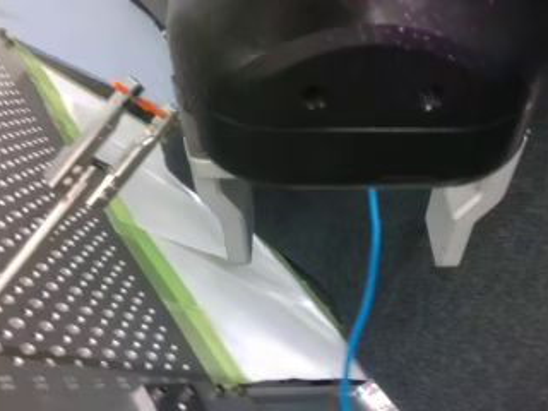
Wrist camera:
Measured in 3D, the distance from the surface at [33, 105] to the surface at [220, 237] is 30.2 cm.
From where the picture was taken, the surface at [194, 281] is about 55.7 cm away.
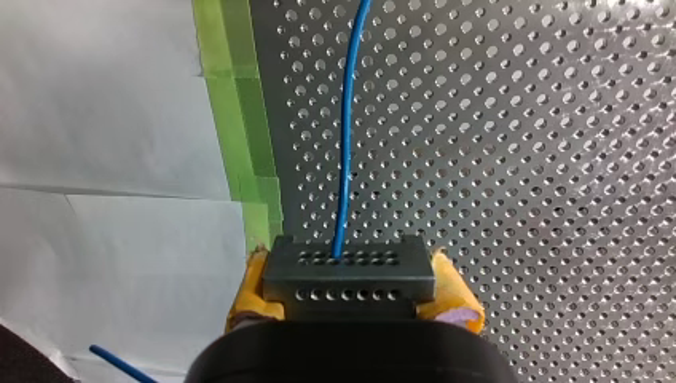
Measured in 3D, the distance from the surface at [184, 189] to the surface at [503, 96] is 30.9 cm.
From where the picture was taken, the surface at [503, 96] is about 39.4 cm away.
